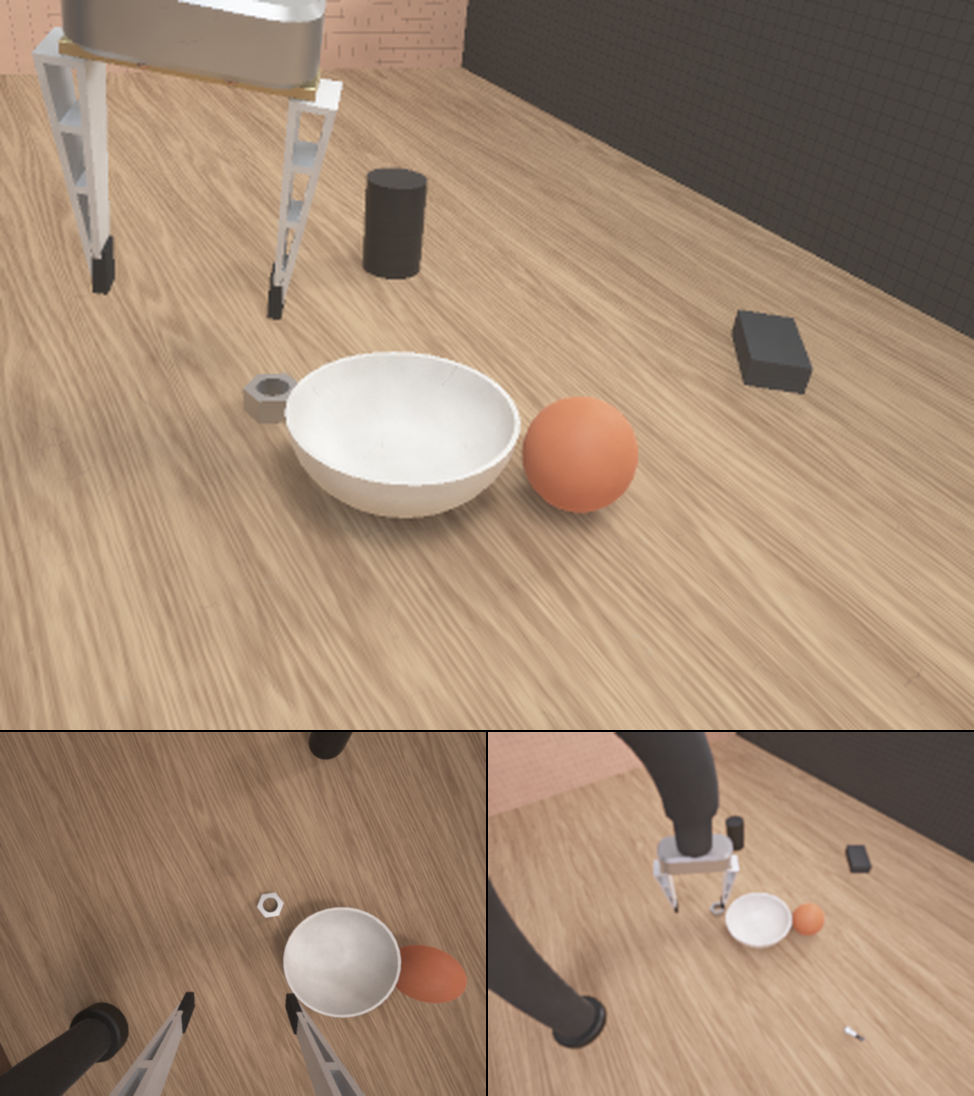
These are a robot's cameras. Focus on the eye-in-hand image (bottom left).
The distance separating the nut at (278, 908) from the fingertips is 13.3 cm.
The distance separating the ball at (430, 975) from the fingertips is 20.5 cm.
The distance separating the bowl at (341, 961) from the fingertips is 17.6 cm.
